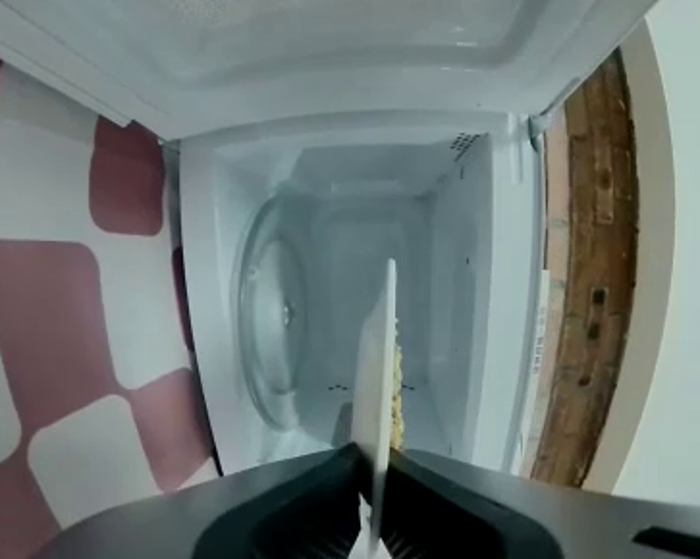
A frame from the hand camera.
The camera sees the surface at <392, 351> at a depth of 99 mm.
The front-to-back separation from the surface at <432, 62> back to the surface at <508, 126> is 34 mm.
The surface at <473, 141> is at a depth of 178 mm.
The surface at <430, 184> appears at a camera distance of 325 mm.
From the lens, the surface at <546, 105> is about 132 mm away.
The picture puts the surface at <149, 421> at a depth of 167 mm.
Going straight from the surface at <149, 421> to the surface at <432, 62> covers 273 mm.
